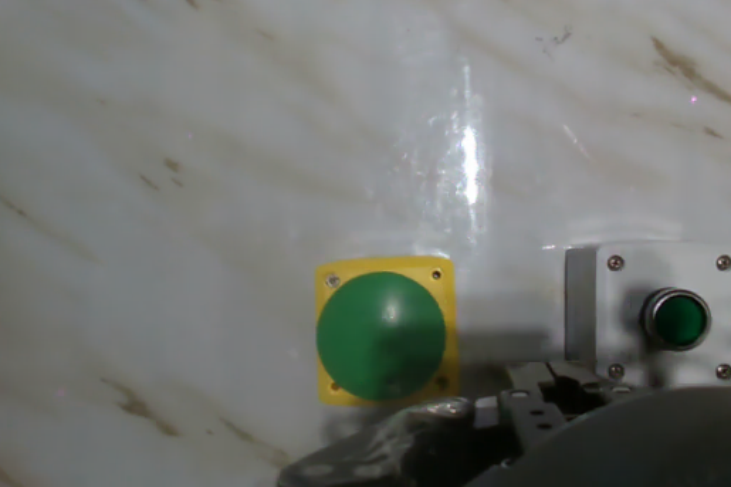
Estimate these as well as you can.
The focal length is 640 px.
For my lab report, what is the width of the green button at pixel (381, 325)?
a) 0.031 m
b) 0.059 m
b
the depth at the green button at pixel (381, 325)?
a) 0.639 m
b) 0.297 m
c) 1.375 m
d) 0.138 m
b
